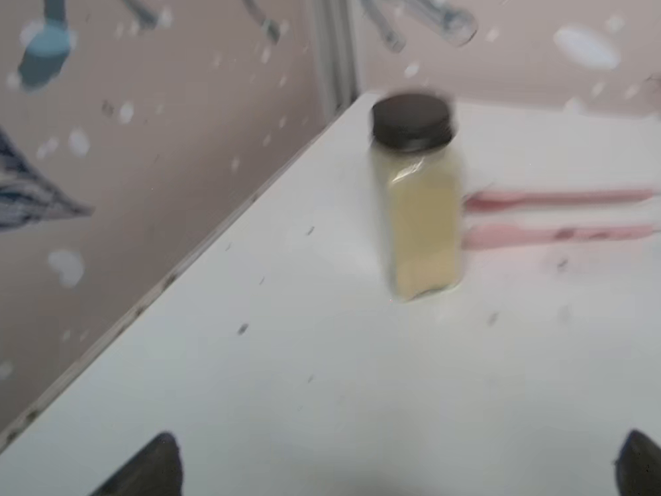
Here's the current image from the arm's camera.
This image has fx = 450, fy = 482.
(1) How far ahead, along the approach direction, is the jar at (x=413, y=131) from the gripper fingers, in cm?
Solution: ~14.7 cm
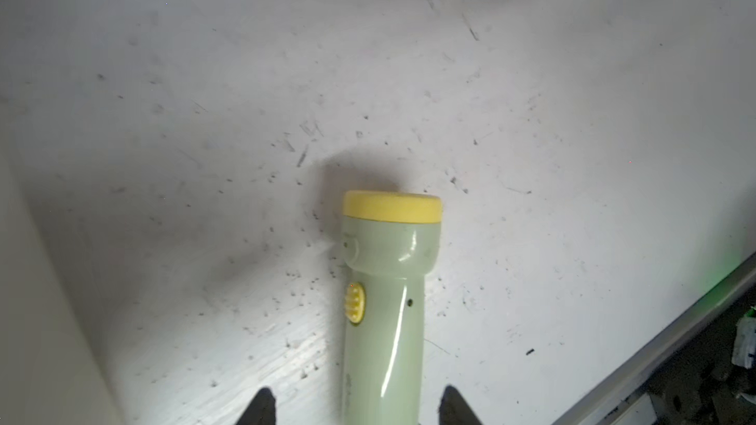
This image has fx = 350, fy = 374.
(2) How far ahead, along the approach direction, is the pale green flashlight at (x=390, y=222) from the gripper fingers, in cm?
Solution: ~6.1 cm
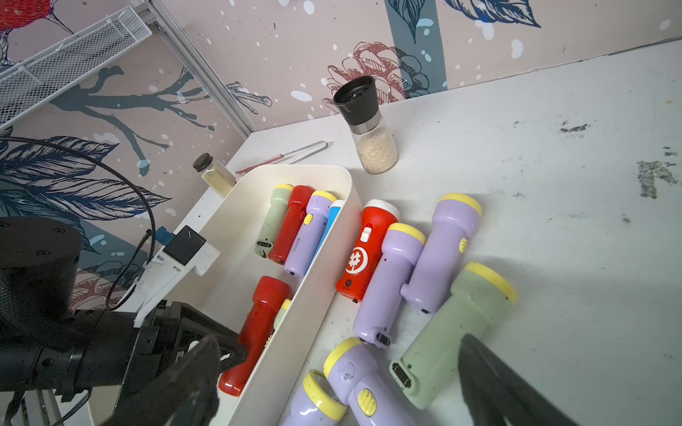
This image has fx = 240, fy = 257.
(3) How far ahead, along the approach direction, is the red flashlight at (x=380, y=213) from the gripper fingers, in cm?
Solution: ~20.1 cm
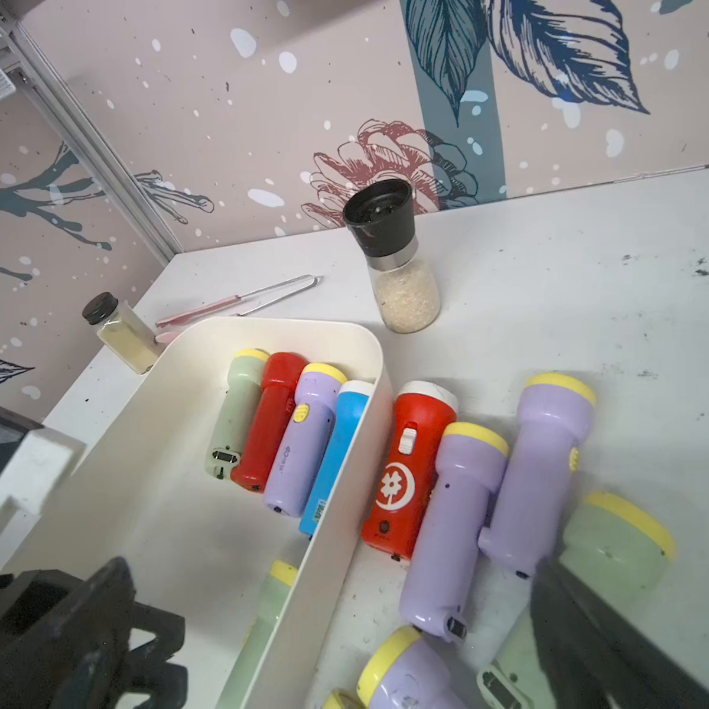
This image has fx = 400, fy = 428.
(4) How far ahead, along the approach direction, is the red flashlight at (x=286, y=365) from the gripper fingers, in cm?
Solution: ~27.4 cm
